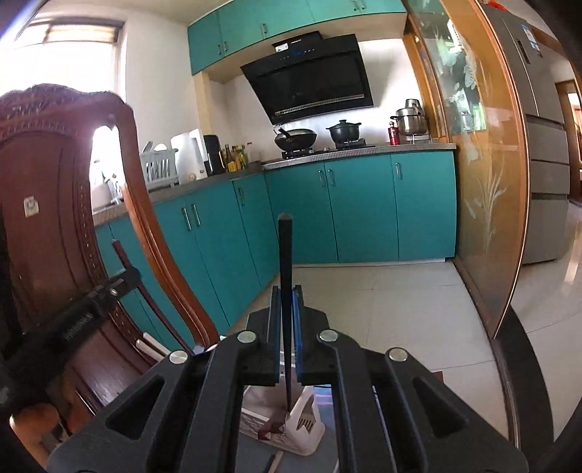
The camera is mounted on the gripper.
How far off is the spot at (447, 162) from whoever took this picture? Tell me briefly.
105.1 centimeters from the camera.
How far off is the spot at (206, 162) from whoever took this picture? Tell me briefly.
103.2 centimeters from the camera.
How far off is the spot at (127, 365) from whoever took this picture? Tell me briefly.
20.6 centimeters from the camera.
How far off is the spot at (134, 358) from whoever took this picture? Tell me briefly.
22.0 centimeters from the camera.
